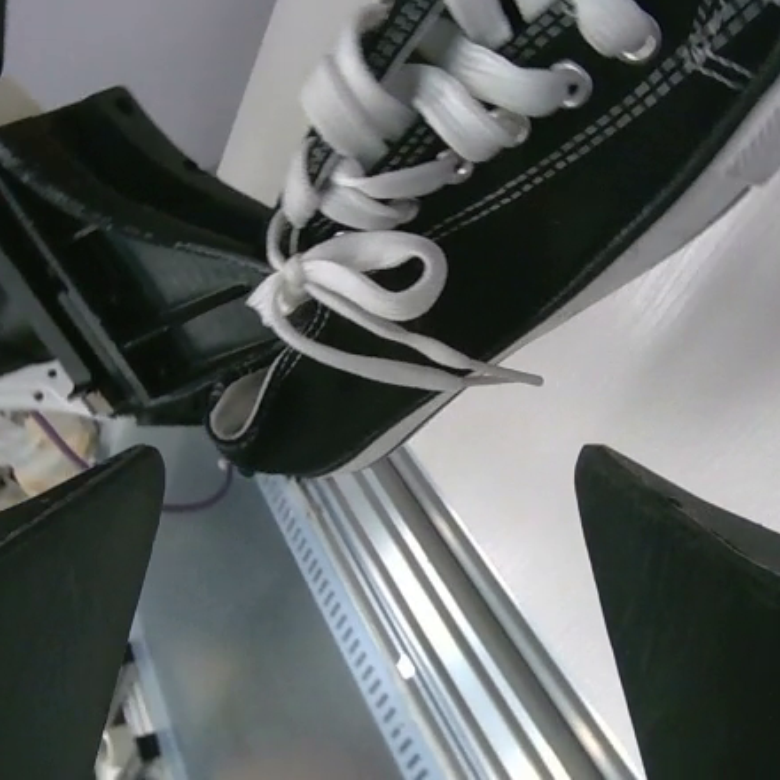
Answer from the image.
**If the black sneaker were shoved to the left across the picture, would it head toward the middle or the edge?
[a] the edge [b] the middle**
[b]

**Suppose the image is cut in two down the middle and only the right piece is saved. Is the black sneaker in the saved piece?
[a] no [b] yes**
[b]

